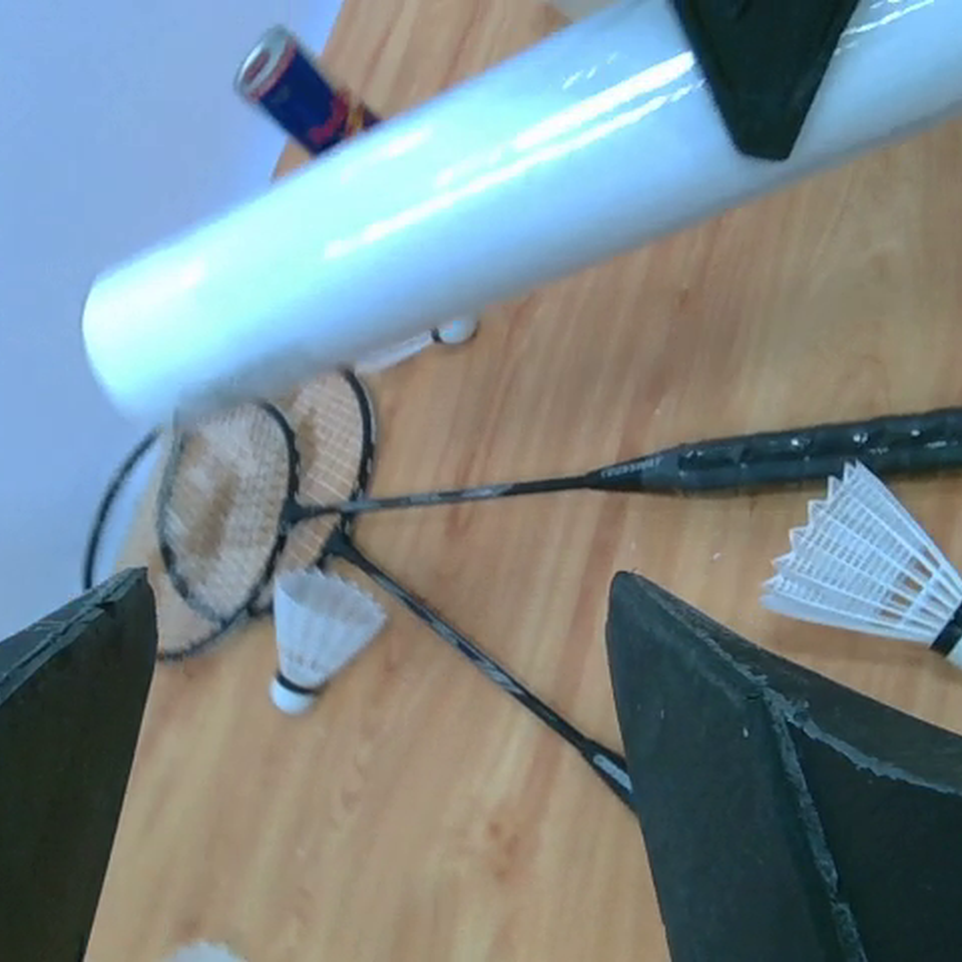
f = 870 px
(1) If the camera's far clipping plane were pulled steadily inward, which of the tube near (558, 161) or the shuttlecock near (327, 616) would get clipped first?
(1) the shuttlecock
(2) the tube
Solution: 1
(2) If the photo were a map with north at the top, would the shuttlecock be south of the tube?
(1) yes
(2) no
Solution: 1
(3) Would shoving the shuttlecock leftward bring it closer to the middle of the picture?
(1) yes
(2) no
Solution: 2
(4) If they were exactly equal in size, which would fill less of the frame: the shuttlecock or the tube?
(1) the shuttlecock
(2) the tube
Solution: 1
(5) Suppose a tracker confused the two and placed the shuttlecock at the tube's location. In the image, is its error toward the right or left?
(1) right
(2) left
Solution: 1
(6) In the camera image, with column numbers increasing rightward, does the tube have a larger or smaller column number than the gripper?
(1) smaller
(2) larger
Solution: 2
